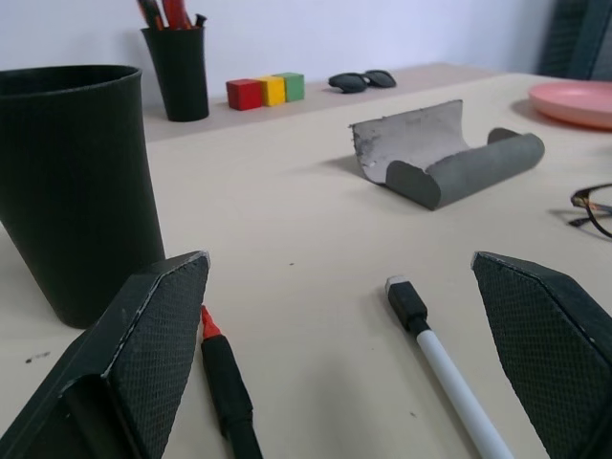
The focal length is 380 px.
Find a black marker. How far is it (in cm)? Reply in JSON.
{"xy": [224, 382], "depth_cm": 15.1}
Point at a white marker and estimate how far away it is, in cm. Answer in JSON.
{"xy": [449, 372], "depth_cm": 15.3}
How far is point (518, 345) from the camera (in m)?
0.081
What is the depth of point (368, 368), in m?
0.161
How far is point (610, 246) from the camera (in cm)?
24.6
